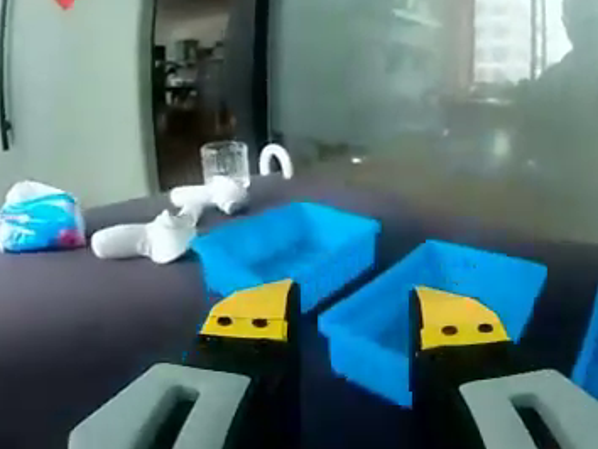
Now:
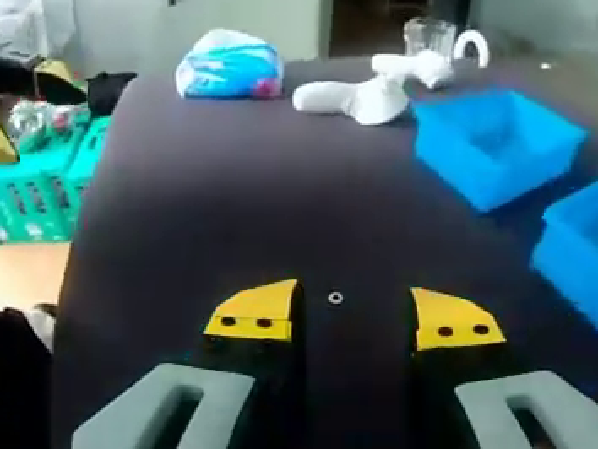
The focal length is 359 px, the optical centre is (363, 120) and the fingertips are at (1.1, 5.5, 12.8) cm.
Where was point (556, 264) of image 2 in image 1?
[354, 368]
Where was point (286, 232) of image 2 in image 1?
[88, 378]
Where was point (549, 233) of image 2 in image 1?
[334, 342]
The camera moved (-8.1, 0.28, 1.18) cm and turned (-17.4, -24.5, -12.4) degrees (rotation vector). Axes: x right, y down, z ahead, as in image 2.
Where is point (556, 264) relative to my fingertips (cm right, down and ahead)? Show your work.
In image 1: (354, 368)
Lens distortion: too large to triangulate
Depth by eye ≈ 21.7 cm
Right of the camera ≈ 13.9 cm
Down from the camera ≈ 10.4 cm
From the fingertips = (right, down, depth) - fingertips = (13.9, 10.4, 21.7) - (1.1, 5.5, 12.8) = (12.8, 4.9, 8.9) cm
Would the fingertips close on that exact spot? no
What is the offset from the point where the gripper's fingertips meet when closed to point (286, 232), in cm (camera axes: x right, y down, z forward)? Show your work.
In image 1: (88, 378)
Lens distortion: too large to triangulate
Depth by eye ≈ 25.4 cm
Right of the camera ≈ -5.8 cm
Down from the camera ≈ 8.3 cm
From the fingertips = (right, down, depth) - fingertips = (-5.8, 8.3, 25.4) - (1.1, 5.5, 12.8) = (-6.9, 2.8, 12.6) cm
Would the fingertips close on that exact spot? no
